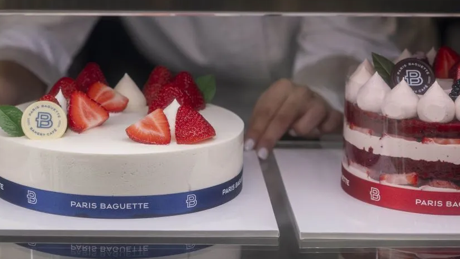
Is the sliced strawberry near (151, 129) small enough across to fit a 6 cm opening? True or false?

true

